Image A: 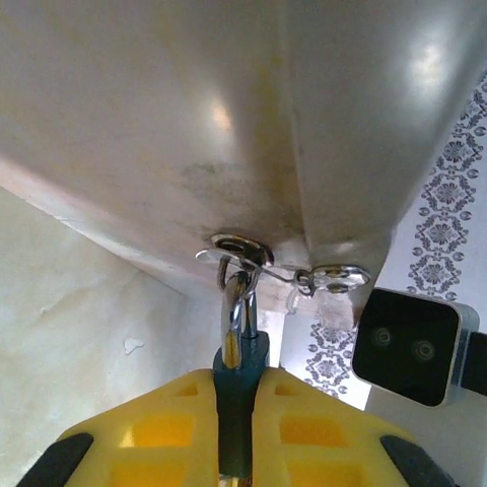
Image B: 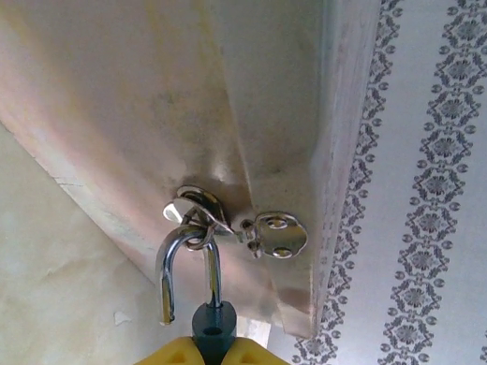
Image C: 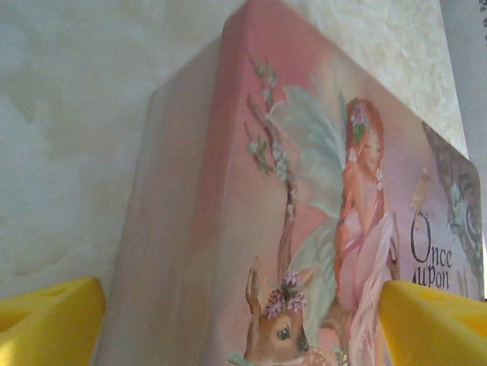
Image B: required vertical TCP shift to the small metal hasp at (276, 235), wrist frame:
Up: 3 centimeters
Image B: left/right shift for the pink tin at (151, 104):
Left: 1 centimeter
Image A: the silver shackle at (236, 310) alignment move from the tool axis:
Right: 0 centimeters; up: 2 centimeters
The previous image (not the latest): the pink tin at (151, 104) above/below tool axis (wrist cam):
Up: 6 centimeters
